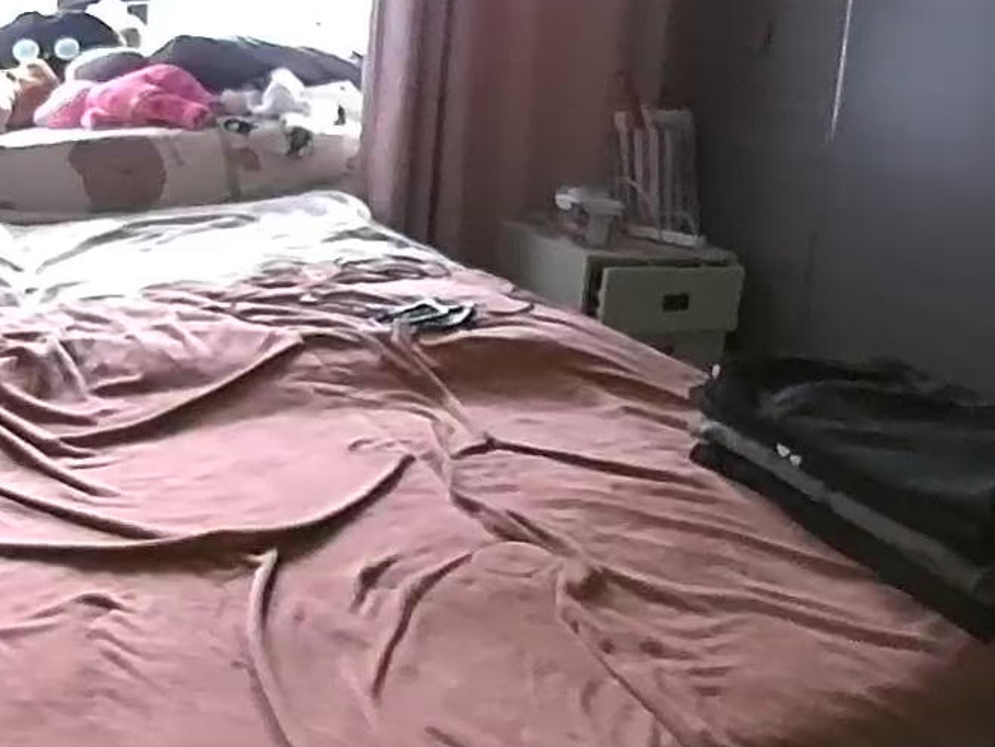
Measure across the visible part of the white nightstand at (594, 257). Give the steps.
Real size ≈ 54.1 cm
Endpoints: (512, 221), (736, 320)
Size in pixels = √((736 - 512)² + (320 - 221)²) = 245 px
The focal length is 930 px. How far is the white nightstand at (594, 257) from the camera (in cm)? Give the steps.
Distance from the camera = focal length × real size / size in pixels = 930 × 54.1 / 245 = 205.4 cm
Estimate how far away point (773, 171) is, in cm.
188.3
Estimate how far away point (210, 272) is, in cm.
127.2
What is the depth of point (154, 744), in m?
0.438
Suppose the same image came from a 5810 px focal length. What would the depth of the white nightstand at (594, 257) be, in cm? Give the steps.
Distance from the camera = focal length × real size / size in pixels = 5810 × 54.1 / 245 = 1282.9 cm
